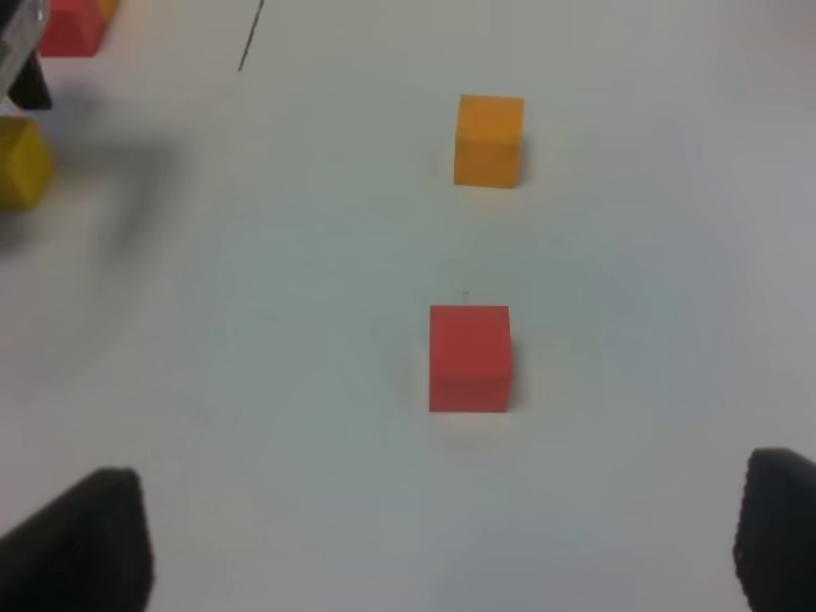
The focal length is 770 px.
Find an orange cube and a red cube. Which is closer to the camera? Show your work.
Orange cube: at (491, 142), depth ≈ 47.5 cm
Red cube: at (471, 358), depth ≈ 37.1 cm
Compare the depths: 37.1 < 47.5
Answer: red cube
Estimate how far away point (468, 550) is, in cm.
35.6
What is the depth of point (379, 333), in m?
0.430
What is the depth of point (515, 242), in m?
0.476
